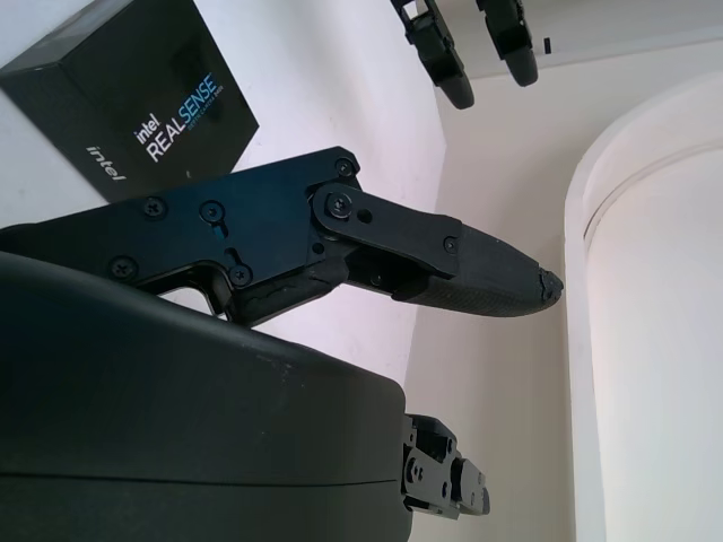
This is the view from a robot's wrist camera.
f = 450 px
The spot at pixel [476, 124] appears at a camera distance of 1120mm.
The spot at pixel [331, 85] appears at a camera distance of 480mm.
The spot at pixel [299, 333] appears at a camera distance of 422mm.
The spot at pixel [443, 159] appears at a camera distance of 991mm.
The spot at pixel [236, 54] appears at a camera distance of 332mm.
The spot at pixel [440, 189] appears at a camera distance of 1050mm.
